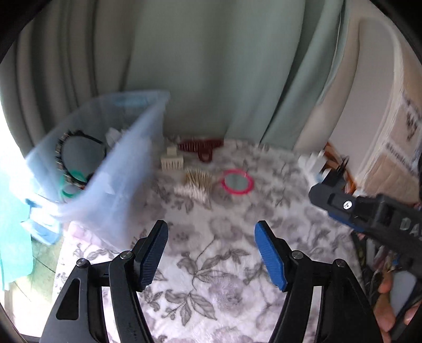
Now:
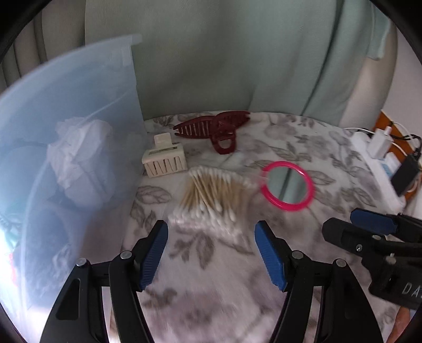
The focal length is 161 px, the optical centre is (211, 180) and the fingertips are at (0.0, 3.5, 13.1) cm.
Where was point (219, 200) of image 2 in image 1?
[198, 183]
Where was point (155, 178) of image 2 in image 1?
[165, 171]
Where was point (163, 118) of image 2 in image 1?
[170, 136]
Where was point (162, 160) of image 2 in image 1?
[171, 162]
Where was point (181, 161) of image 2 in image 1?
[181, 163]
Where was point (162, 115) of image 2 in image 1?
[170, 134]
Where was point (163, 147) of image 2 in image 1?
[171, 154]
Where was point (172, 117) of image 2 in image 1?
[176, 137]
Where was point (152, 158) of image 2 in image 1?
[166, 160]
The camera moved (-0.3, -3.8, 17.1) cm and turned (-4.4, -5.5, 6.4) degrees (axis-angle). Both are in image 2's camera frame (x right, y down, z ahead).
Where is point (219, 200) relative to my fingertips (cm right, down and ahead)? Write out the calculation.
In image 1: (198, 183)
Lens distortion: small
Corrected for the turn = (198, 183) rotated by (4.4, 5.5, -6.4) degrees = (213, 171)
Disparity in y = 171 - 200 = -29 px
Pixels from centre = 171 - 180 = -9 px
Depth = (focal length * move down - pixels from centre * move ahead) / disparity = (161 * (-3.8) - (-9) * 17.1) / (-29) = (-611.8 - (-153.9)) / (-29) = -457.9 / (-29) = 15.8 cm
Right of the camera = (x - centre x) * depth / focal length = (219 - 211) * 15.8 / 161 = 0.8 cm
Down from the camera = (y - centre y) * depth / focal length = (200 - 180) * 15.8 / 161 = 2.0 cm
Offset = (right, down, depth) - fingertips = (0.8, 2.0, 15.8) - (0.0, 3.5, 13.1) = (0.8, -1.5, 2.7) cm
Would the fingertips close on that exact spot? no
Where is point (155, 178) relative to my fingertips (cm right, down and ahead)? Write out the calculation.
In image 1: (165, 171)
Lens distortion: small
Corrected for the turn = (165, 171) rotated by (4.4, 5.5, -6.4) degrees = (180, 163)
Disparity in x = 180 - 155 = 25 px
Pixels from centre = 180 - 211 = -31 px
Depth = (focal length * move right - pixels from centre * move ahead) / disparity = (161 * (-0.3) - (-31) * 17.1) / 25 = (-48.3 - (-530.1)) / 25 = 481.8 / 25 = 19.3 cm
Right of the camera: about -7.0 cm
Down from the camera: about -0.2 cm
Offset = (right, down, depth) - fingertips = (-7.0, -0.2, 19.3) - (0.0, 3.5, 13.1) = (-7.0, -3.7, 6.2) cm
Would the fingertips close on that exact spot? no
